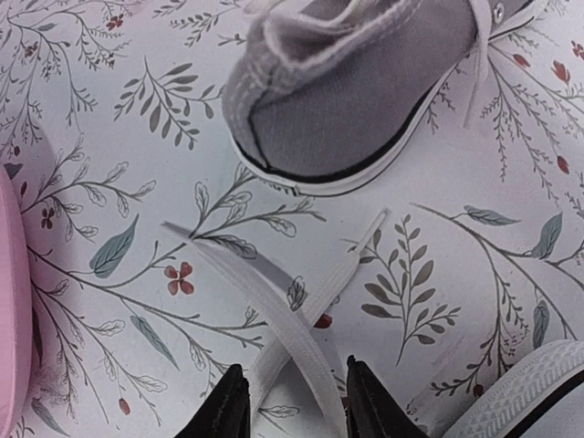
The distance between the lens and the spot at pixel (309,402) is 105 mm.
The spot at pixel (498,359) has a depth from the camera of 101 mm.
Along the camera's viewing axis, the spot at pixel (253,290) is 114 mm out.
